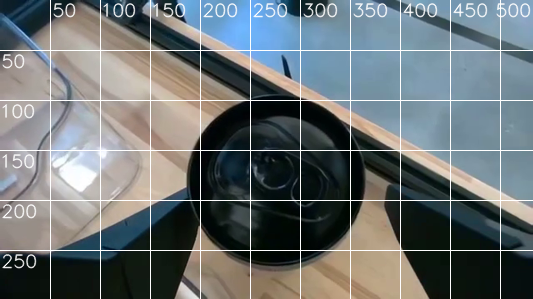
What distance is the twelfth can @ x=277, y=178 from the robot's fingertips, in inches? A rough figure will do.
Roughly 1 inch.
